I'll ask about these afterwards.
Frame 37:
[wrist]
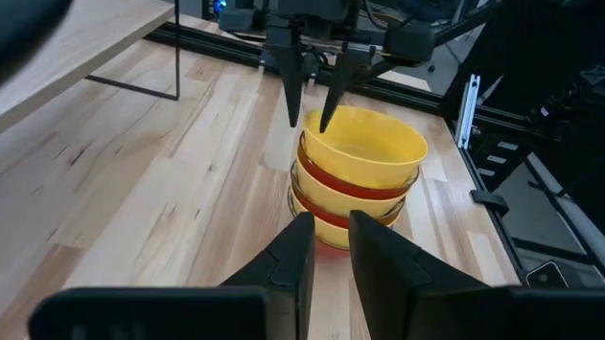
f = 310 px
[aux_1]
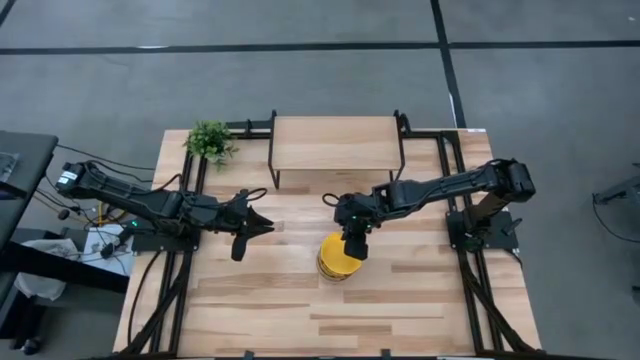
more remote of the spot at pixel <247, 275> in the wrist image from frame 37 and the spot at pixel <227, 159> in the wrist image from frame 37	spot at pixel <227, 159> in the wrist image from frame 37
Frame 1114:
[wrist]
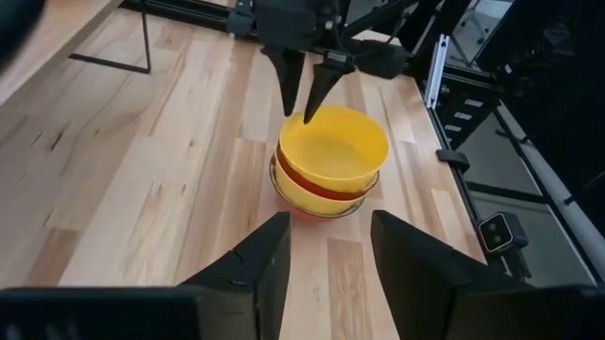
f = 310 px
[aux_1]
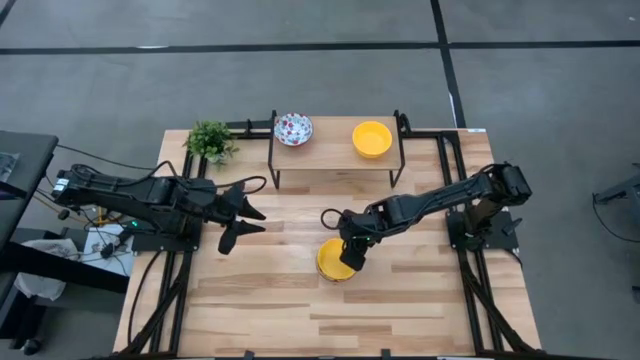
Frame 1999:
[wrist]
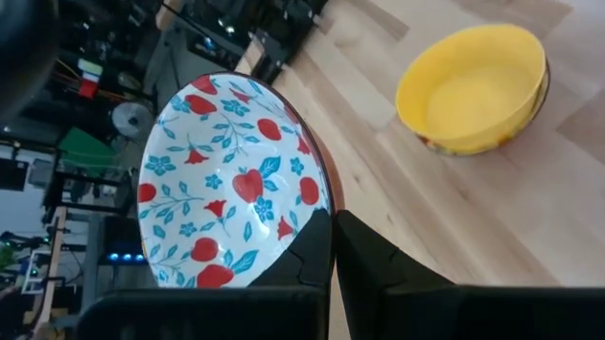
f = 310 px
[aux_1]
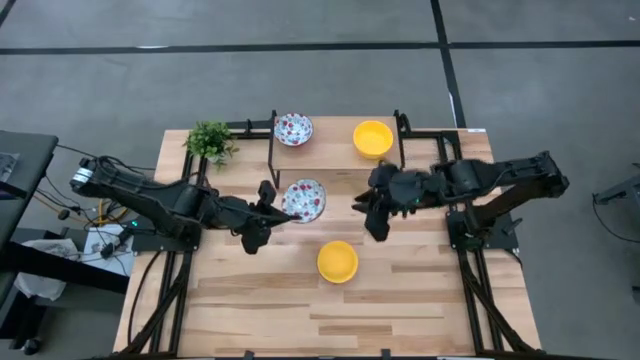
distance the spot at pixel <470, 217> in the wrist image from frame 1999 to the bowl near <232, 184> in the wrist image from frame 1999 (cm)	26
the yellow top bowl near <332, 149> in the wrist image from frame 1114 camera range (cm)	36
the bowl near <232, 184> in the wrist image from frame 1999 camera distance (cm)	16
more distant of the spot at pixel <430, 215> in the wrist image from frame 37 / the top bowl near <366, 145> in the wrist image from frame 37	spot at pixel <430, 215> in the wrist image from frame 37
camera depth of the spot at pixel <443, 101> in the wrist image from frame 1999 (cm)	32
